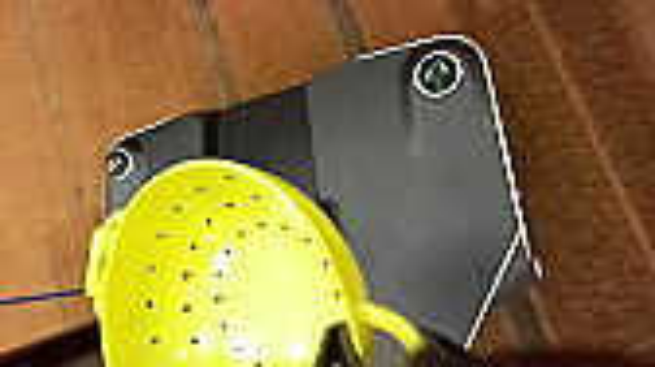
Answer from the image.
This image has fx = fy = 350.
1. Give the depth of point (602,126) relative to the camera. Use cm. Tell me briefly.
Looks like 61.4 centimetres.
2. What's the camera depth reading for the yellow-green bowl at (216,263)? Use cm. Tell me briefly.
About 17.9 centimetres from the camera.
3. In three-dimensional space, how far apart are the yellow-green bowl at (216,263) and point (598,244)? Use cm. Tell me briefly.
Just about 68.0 centimetres.
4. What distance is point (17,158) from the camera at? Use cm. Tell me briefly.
Somewhere near 117.7 centimetres.
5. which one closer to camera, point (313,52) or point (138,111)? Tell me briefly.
point (313,52)
